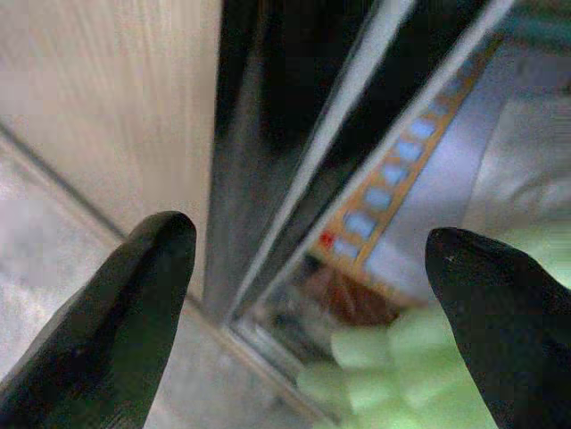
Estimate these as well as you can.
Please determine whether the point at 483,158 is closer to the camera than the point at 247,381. Yes
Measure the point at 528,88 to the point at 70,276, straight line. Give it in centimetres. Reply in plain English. Taking depth into account, the point at 528,88 and the point at 70,276 are 71.0 cm apart.
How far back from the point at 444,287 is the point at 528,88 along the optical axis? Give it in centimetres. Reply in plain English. Taking the point at 444,287 as the reference, the point at 528,88 is farther away by 30.3 cm.
